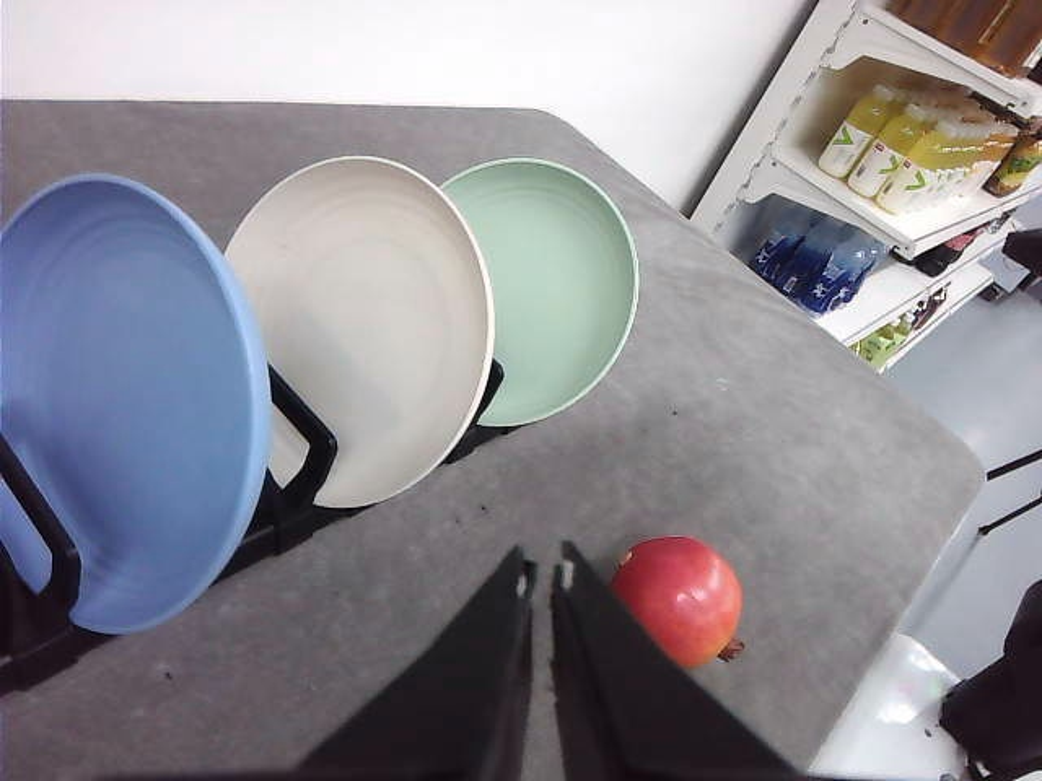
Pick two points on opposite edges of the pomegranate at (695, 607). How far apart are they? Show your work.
Actual size ≈ 9.6 cm
Opposite edges: (641, 544), (737, 655)
Size in the image = sqrt((737 - 641)^2 + (655 - 544)^2) = 147 px
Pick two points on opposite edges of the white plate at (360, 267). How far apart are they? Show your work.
Actual size ≈ 19.4 cm
Opposite edges: (320, 163), (431, 467)
Size in the image = sqrt((431 - 320)^2 + (467 - 163)^2) = 324 px
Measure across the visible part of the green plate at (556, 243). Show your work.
Actual size ≈ 18.2 cm
Opposite edges: (530, 160), (568, 404)
Size in the image = sqrt((568 - 530)^2 + (404 - 160)^2) = 247 px
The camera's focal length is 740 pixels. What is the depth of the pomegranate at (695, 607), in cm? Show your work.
Distance = focal length * actual size / size in the image = 740 * 9.6 / 147 = 48.3 cm
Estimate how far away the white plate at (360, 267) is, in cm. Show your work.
Distance = focal length * actual size / size in the image = 740 * 19.4 / 324 = 44.3 cm
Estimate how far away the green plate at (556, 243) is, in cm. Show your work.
Distance = focal length * actual size / size in the image = 740 * 18.2 / 247 = 54.5 cm
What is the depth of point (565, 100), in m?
1.179
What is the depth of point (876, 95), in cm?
152.3
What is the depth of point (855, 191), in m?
1.591
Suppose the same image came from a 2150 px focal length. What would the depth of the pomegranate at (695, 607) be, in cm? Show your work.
Distance = focal length * actual size / size in the image = 2150 * 9.6 / 147 = 140.4 cm
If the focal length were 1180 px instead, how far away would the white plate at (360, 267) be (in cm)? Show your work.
Distance = focal length * actual size / size in the image = 1180 * 19.4 / 324 = 70.7 cm
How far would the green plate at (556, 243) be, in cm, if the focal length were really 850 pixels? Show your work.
Distance = focal length * actual size / size in the image = 850 * 18.2 / 247 = 62.6 cm
